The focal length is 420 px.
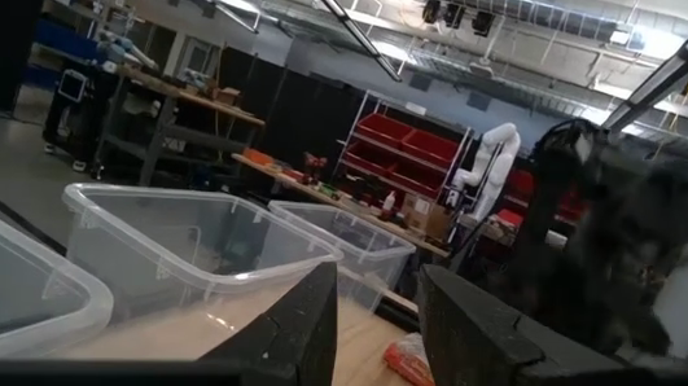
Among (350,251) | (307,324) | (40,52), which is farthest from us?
(40,52)

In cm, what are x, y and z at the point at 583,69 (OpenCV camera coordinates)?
(235.9, -121.6, 415.0)

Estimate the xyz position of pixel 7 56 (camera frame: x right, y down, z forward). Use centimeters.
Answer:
(-320.0, -129.7, 400.9)

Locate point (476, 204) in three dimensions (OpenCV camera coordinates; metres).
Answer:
(0.863, 0.074, 2.739)

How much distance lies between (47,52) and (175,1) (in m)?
1.65

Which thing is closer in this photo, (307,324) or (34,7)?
(307,324)

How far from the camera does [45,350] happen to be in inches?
6.84

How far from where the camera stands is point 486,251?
3194 mm

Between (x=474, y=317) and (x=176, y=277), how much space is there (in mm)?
262

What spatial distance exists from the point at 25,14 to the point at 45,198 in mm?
2304

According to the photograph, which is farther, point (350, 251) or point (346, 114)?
point (346, 114)

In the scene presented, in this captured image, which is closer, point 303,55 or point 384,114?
point 384,114

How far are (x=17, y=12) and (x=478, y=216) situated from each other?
176.24 inches

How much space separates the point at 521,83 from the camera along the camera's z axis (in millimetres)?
4688

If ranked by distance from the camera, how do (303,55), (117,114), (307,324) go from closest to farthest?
(307,324) < (117,114) < (303,55)

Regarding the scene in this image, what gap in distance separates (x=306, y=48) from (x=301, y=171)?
235.8 centimetres

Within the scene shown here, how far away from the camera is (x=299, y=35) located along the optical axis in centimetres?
542.9

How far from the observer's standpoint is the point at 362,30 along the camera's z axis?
5006 mm

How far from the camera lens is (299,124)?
463.9 cm

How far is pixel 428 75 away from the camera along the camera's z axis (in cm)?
515.6

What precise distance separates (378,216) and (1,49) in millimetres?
3853

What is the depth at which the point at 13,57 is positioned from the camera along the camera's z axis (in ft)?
13.29

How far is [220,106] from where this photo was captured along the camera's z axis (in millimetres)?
3887
